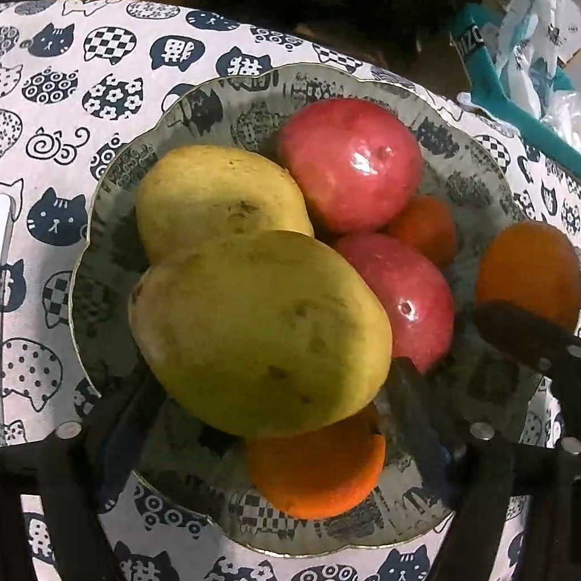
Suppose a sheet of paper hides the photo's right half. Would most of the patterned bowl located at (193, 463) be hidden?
no

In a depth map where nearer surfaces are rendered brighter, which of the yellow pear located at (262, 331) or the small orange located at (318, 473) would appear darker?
the small orange

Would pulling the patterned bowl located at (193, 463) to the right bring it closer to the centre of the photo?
yes

